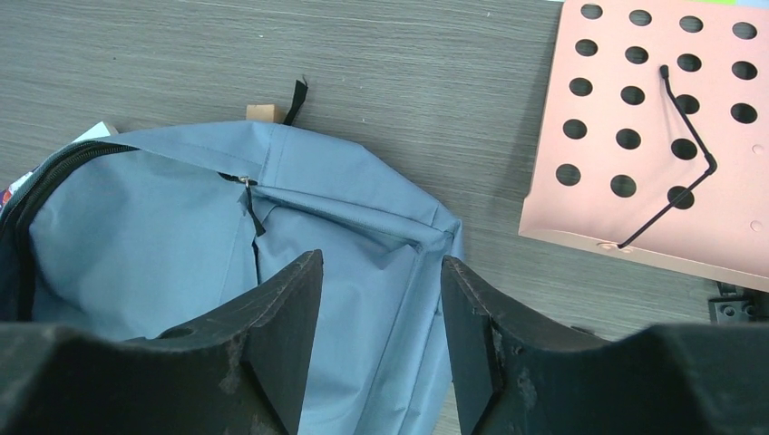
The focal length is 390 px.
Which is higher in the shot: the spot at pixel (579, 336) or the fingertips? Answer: the fingertips
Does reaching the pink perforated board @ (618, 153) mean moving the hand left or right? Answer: right
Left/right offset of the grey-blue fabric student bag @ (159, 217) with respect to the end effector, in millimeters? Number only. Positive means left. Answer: +209
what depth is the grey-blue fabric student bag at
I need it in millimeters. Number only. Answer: 362
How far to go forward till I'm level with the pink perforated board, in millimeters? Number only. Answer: 163
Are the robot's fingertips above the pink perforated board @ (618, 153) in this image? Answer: no
